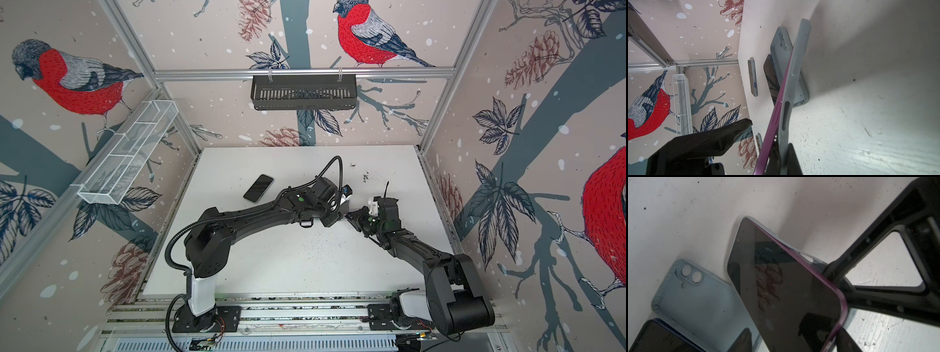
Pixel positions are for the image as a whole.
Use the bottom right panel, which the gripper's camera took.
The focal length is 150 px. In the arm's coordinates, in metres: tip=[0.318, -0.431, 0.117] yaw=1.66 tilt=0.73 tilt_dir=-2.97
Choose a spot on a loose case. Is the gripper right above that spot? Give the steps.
Loose case: pixel (698, 303)
Going straight down, the gripper lands at: (792, 332)
Error right in the picture ~ -0.128 m
Error up in the picture ~ 0.011 m
Picture right, in the arm's axes = (cos(yaw), sin(yaw)) = (cos(1.66), sin(1.66)) = (-0.089, 0.996)
Picture up, in the arm's axes = (-sin(yaw), cos(yaw)) = (-0.996, -0.089)
Move = error right * picture right + error up * picture up = -0.128 * (-0.089, 0.996) + 0.011 * (-0.996, -0.089) = (0.000, -0.128) m
New position = tip + move = (0.318, -0.431) + (0.000, -0.128) = (0.318, -0.559) m
Distance to move = sqrt(0.000**2 + (-0.128)**2) = 0.128 m
Lined up (within 0.02 m)? 0.128 >= 0.02, so no
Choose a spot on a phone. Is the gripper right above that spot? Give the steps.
Phone: pixel (782, 303)
Going straight down, the gripper lands at: (792, 332)
Error right in the picture ~ -0.008 m
Error up in the picture ~ 0.017 m
Picture right, in the arm's axes = (cos(yaw), sin(yaw)) = (cos(1.66), sin(1.66)) = (-0.089, 0.996)
Picture up, in the arm's axes = (-sin(yaw), cos(yaw)) = (-0.996, -0.089)
Move = error right * picture right + error up * picture up = -0.008 * (-0.089, 0.996) + 0.017 * (-0.996, -0.089) = (-0.016, -0.009) m
New position = tip + move = (0.318, -0.431) + (-0.016, -0.009) = (0.302, -0.440) m
Distance to move = sqrt((-0.016)**2 + (-0.009)**2) = 0.018 m
Lined up (within 0.02 m)? 0.018 < 0.02, so yes
